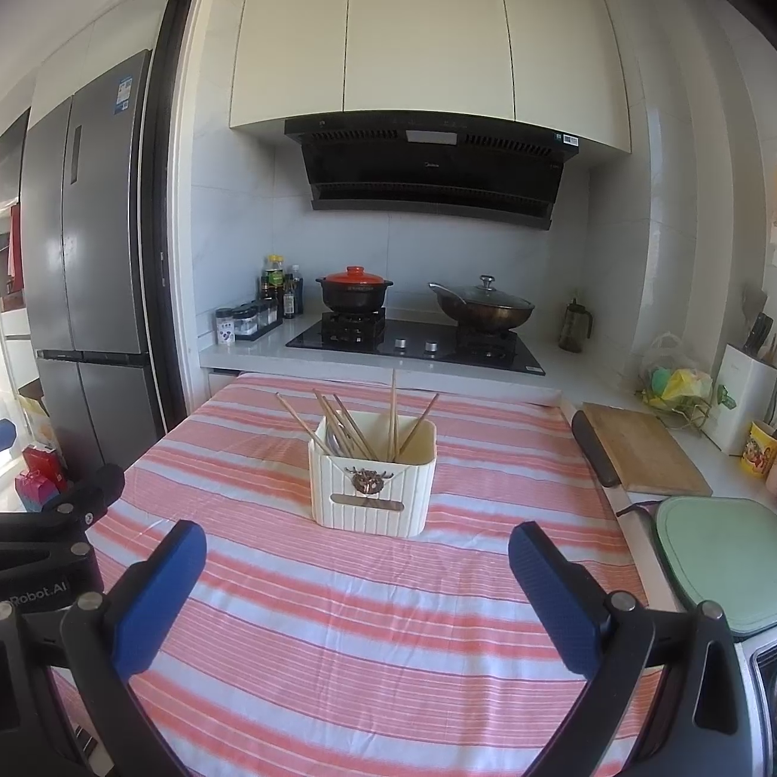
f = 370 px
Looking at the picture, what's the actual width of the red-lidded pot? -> It measures about 20.4 cm.
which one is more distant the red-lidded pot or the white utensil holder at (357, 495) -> That would be the red-lidded pot.
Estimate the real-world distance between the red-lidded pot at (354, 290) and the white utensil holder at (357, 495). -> Around 79.1 cm, point to point.
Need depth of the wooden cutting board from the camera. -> Its depth is about 51.1 cm.
